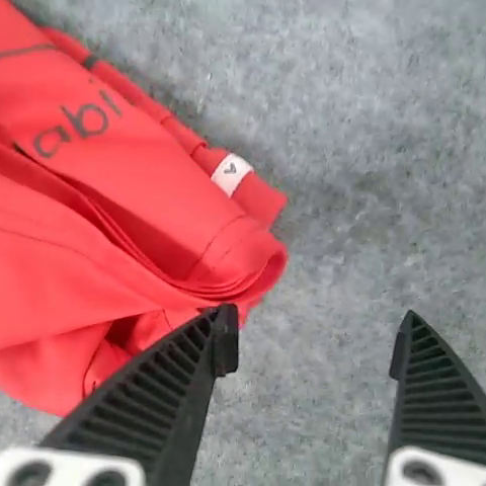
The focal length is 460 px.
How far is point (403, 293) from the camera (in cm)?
20.1
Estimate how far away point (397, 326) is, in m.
0.201
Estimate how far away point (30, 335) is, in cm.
16.0
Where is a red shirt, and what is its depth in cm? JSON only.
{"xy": [36, 233], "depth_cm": 15.5}
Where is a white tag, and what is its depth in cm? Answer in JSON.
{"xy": [229, 172], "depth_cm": 17.5}
